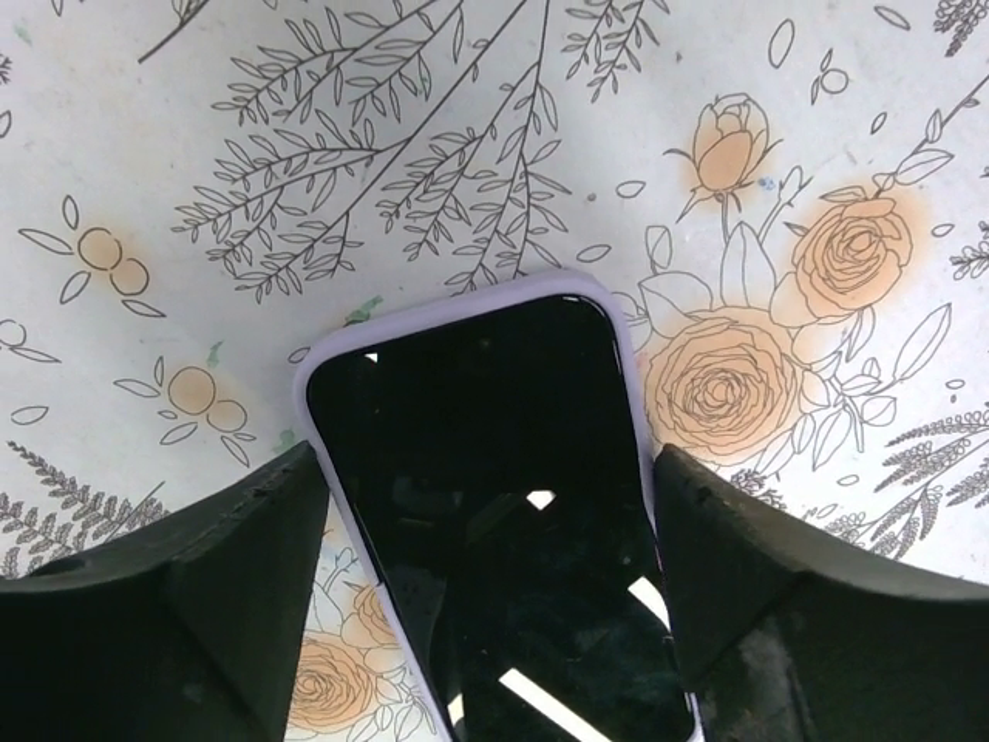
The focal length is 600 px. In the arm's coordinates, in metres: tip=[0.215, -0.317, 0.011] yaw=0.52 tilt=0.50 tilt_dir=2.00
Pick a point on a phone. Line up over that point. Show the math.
Phone: pixel (475, 421)
Where the gripper would land: (489, 454)
Offset right in the image ≈ -0.003 m
Offset up in the image ≈ 0.012 m
Image right, in the arm's axes = (cos(yaw), sin(yaw)) = (cos(0.52), sin(0.52)) = (0.868, 0.497)
Image up, in the arm's axes = (-sin(yaw), cos(yaw)) = (-0.497, 0.868)
Move = offset right * image right + offset up * image up = -0.003 * (0.868, 0.497) + 0.012 * (-0.497, 0.868) = (-0.009, 0.009) m
New position = tip + move = (0.215, -0.317) + (-0.009, 0.009) = (0.206, -0.308) m
Length of the move = sqrt((-0.009)^2 + 0.009^2) = 0.013 m
Lined up already (within 0.02 m)? 0.013 < 0.02, so yes
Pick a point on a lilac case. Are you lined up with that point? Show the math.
Lilac case: pixel (441, 313)
Where the gripper would land: (489, 454)
Offset right in the image ≈ -0.011 m
Offset up in the image ≈ 0.036 m
Image right, in the arm's axes = (cos(yaw), sin(yaw)) = (cos(0.52), sin(0.52)) = (0.868, 0.497)
Image up, in the arm's axes = (-sin(yaw), cos(yaw)) = (-0.497, 0.868)
Move = offset right * image right + offset up * image up = -0.011 * (0.868, 0.497) + 0.036 * (-0.497, 0.868) = (-0.027, 0.026) m
New position = tip + move = (0.215, -0.317) + (-0.027, 0.026) = (0.188, -0.291) m
Length of the move = sqrt((-0.027)^2 + 0.026^2) = 0.037 m
Lined up (within 0.02 m)? 0.037 >= 0.02, so no
